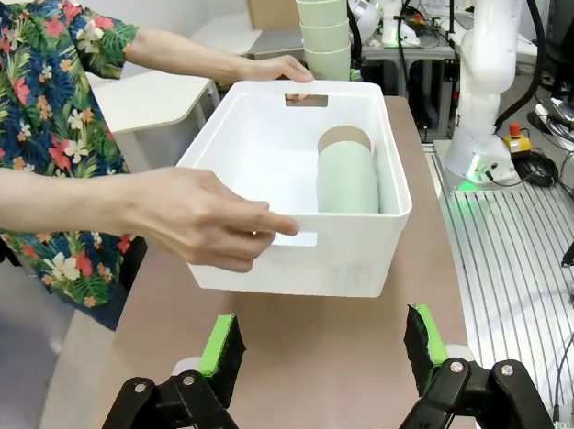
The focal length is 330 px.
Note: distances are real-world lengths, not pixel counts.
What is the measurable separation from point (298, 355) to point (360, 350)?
9.2 cm

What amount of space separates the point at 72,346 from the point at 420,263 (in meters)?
1.85

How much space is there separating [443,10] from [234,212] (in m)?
2.84

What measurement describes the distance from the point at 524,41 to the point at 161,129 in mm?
2599

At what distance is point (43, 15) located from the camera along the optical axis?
1.257 ft

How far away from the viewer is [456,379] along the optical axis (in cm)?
8.2

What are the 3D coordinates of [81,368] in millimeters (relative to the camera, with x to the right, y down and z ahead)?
(-1098, 814, 1397)

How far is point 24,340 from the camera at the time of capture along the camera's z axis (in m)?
1.54

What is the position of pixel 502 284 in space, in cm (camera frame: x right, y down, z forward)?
(48.1, 15.4, 62.2)

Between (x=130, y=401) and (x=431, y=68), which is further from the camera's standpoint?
(x=431, y=68)

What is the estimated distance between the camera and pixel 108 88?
151.1cm

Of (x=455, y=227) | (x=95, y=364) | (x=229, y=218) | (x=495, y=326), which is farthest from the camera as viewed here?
(x=95, y=364)

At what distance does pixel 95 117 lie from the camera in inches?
21.71

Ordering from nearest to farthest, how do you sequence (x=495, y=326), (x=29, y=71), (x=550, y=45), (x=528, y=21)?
(x=29, y=71) < (x=495, y=326) < (x=550, y=45) < (x=528, y=21)

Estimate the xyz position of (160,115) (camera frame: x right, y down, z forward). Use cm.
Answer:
(-46.5, -36.4, 113.0)

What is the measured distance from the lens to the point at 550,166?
32.08 inches

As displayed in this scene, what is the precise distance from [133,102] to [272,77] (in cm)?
102.1

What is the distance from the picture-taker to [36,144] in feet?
1.40

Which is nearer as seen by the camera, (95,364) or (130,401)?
(130,401)

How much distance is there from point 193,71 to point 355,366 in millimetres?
570

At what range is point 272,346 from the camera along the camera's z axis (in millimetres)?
483

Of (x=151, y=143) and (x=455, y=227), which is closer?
(x=455, y=227)

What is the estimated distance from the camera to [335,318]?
50.0 cm
